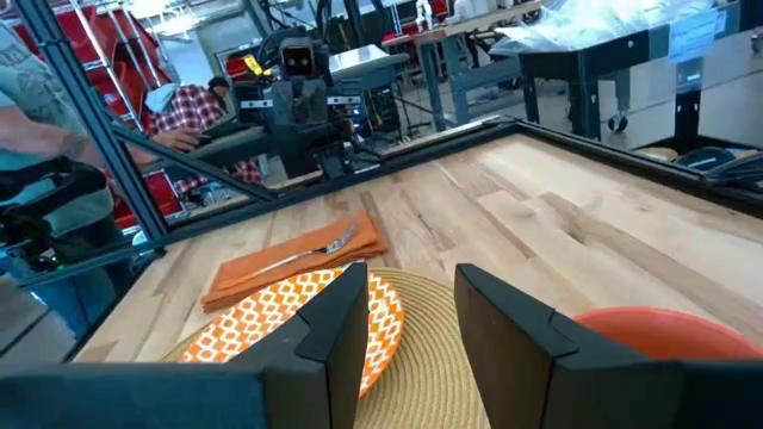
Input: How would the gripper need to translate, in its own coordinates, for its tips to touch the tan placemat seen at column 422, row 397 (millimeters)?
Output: right by 20, down by 163 and forward by 119
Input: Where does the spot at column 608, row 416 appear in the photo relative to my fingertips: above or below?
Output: below
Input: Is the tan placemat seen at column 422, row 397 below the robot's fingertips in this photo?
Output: yes
